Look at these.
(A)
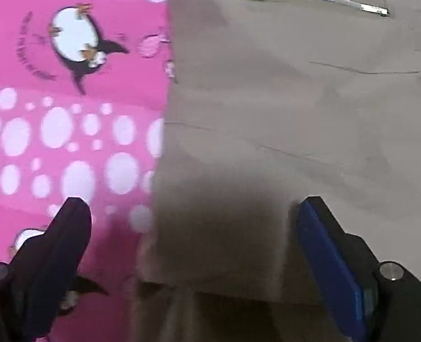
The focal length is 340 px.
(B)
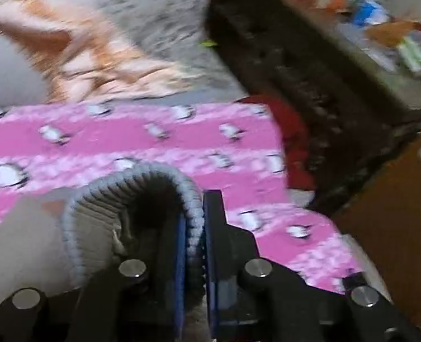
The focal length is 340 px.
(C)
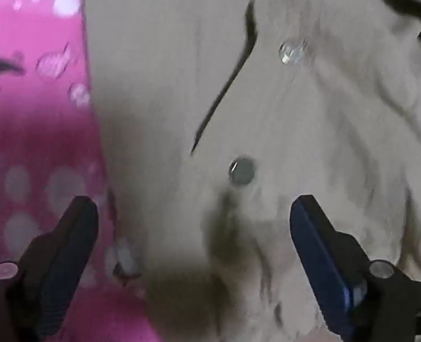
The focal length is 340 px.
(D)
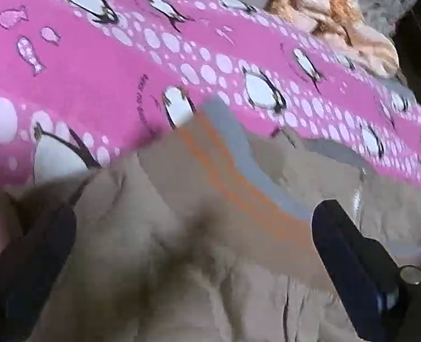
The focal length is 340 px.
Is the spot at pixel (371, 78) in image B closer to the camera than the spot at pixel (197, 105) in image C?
No
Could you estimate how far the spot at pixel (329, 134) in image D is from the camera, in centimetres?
Approximately 37 centimetres
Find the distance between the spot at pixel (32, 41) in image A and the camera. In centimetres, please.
Approximately 18 centimetres
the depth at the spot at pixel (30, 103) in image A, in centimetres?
Approximately 17 centimetres
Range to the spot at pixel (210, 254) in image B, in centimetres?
Approximately 9 centimetres
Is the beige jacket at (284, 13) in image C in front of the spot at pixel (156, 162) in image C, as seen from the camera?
No
